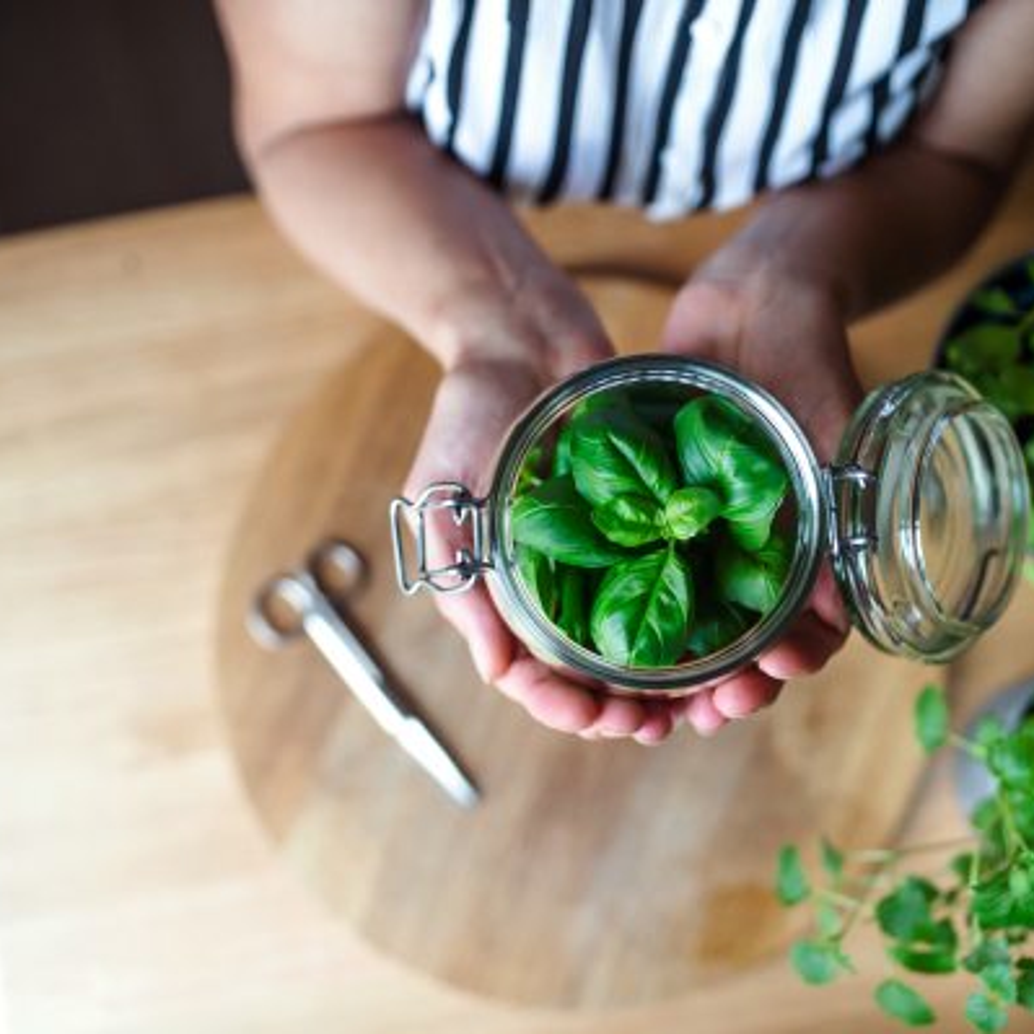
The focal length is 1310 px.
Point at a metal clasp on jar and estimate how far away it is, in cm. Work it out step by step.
Position in the image: (462, 558)
Opposite edges: (439, 592), (447, 483)
Size in pixels = √((447 - 439)² + (592 - 483)²) = 109 px
Real size ≈ 3.3 cm
Depth = focal length · real size / size in pixels = 1310 · 3.3 / 109 = 39.7 cm
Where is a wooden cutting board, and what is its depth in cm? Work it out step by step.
Position in the image: (550, 799)
Opposite edges: (234, 550), (794, 934)
Size in pixels = √((794 - 234)² + (934 - 550)²) = 679 px
Real size ≈ 29.7 cm
Depth = focal length · real size / size in pixels = 1310 · 29.7 / 679 = 57.3 cm
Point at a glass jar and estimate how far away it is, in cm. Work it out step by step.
Position in the image: (851, 517)
Opposite edges: (395, 537), (1022, 511)
Size in pixels = √((1022 - 395)² + (537 - 511)²) = 628 px
Real size ≈ 19.6 cm
Depth = focal length · real size / size in pixels = 1310 · 19.6 / 628 = 40.9 cm
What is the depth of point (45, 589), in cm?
61.0
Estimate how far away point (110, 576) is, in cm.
61.4
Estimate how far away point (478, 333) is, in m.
0.504
